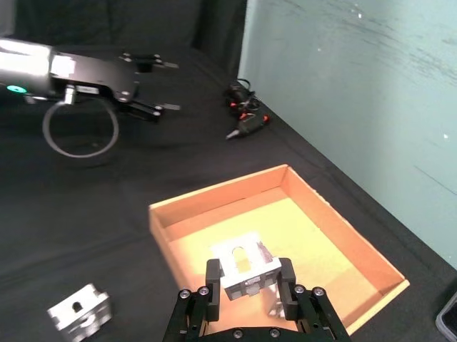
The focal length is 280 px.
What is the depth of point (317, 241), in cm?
35.8
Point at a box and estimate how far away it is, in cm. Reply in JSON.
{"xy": [270, 202], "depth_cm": 39.4}
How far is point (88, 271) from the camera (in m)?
0.275
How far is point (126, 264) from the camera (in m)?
0.287
